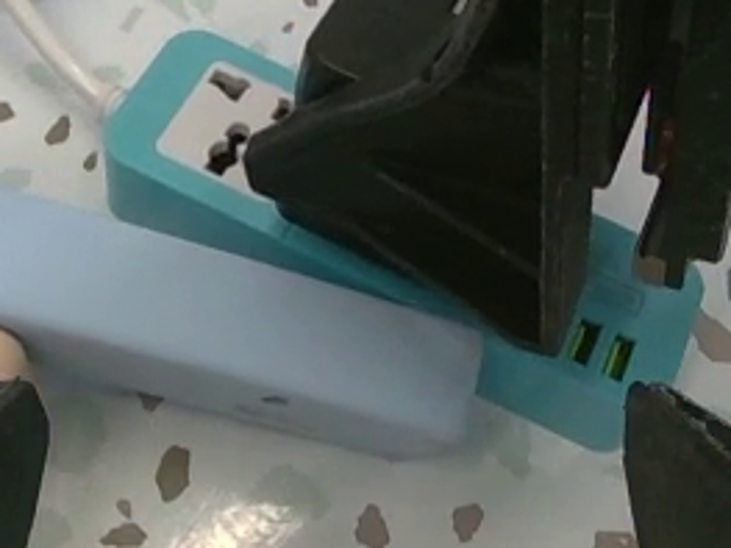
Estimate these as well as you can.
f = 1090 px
Query: what is distance of pixel (279, 101) to the camera
No need to be exact. Tell me briefly.
Result: 27 centimeters, roughly.
Query: What distance is pixel (521, 257) from the camera at? No need to be exact. Answer in a sentence.
Result: Pixel (521, 257) sits about 21 centimeters away.
Query: distance camera pixel (215, 210)
No need to be exact. Tell me briefly.
Result: Close to 26 centimeters.
Query: Identify the one closer to the camera: pixel (248, 418) or pixel (543, 276). Answer in a sentence.
Result: Pixel (543, 276) is closer.
Query: Let me know the depth of pixel (212, 184). No need to be exact. Answer in a sentence.
Result: It's roughly 26 centimeters from the lens.
Query: Give me the depth of pixel (98, 365). No need to be exact. Tell me briefly.
Result: Roughly 25 centimeters from the viewpoint.
Query: dist pixel (212, 184) to pixel (543, 276)? No need to be exact. Tell me briefly.
Result: Around 10 centimeters.
